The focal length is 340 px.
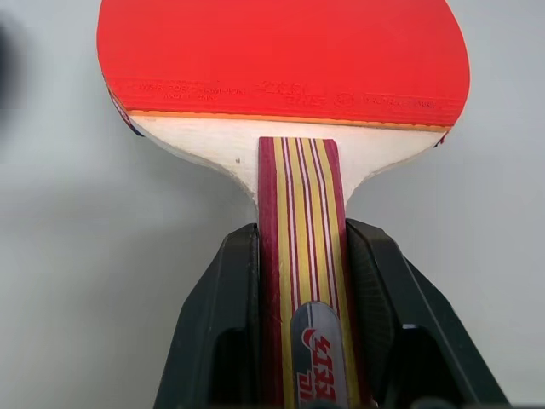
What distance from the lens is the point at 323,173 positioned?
3.81 inches

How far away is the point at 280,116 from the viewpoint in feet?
0.359

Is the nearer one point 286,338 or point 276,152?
point 286,338

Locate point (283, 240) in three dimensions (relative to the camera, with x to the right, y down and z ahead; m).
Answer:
(0.004, 0.009, 0.083)

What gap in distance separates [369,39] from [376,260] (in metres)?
0.091

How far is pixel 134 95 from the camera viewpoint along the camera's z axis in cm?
10.2

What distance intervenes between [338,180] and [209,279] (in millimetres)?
48

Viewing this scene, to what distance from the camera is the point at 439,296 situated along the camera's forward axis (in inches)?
2.50

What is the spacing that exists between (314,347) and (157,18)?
0.112 m

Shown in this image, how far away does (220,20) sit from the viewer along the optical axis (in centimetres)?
11.6

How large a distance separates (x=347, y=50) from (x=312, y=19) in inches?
0.68

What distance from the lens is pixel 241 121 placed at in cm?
10.6

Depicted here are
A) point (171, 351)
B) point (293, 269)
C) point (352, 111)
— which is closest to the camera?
point (171, 351)

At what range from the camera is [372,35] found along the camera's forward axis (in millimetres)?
124

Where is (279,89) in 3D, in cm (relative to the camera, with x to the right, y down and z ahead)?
(0.4, -3.8, 11.2)

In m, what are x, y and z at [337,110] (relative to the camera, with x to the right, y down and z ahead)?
(0.023, -0.031, 0.113)

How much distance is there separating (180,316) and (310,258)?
3.3cm

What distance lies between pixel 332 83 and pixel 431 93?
37 millimetres

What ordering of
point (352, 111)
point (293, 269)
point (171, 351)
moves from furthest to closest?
point (352, 111)
point (293, 269)
point (171, 351)

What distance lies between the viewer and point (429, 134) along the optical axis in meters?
0.115

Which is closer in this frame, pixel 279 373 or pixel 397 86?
pixel 279 373

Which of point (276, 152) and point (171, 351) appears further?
point (276, 152)

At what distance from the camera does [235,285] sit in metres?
0.064
